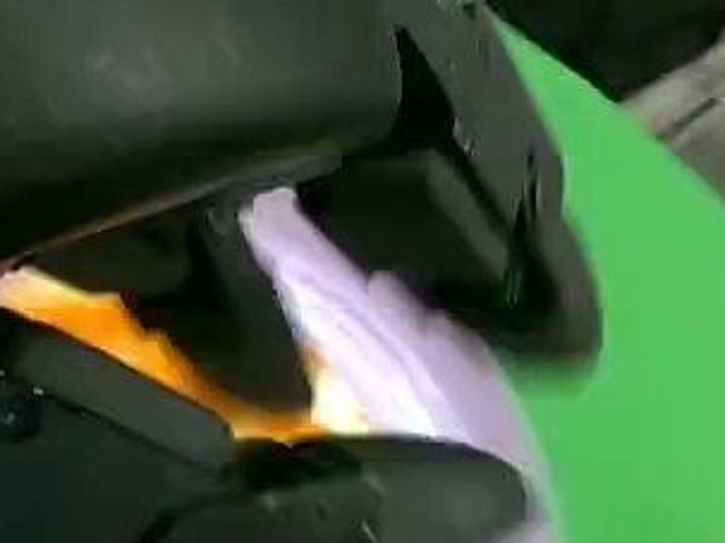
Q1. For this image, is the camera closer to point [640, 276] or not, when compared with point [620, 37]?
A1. yes

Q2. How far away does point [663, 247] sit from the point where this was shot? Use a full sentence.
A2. Point [663, 247] is at a depth of 55.6 cm.

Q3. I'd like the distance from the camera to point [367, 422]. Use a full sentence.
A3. The camera sees point [367, 422] at a depth of 31.9 cm.

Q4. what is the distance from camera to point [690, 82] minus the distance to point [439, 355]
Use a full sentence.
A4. Relative to point [439, 355], point [690, 82] is further back by 71.5 cm.

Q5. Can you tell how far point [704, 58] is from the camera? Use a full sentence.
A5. Point [704, 58] is at a depth of 102.8 cm.

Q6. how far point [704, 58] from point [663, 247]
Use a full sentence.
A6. Going straight from point [704, 58] to point [663, 247] covers 55.3 cm.

